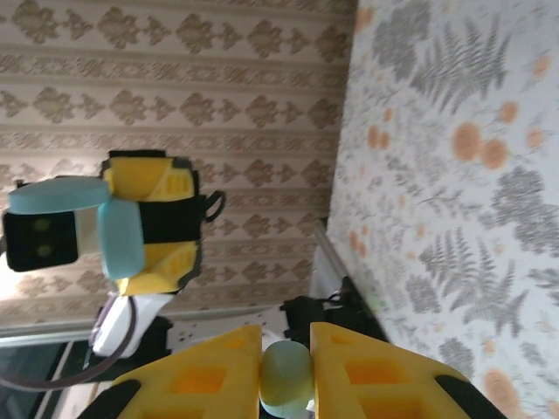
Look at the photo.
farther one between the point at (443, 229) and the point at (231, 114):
The point at (231, 114)
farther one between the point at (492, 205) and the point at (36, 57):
The point at (36, 57)
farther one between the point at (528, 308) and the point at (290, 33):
The point at (290, 33)
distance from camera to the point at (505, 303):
31.7 centimetres
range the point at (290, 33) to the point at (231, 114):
20.1 centimetres
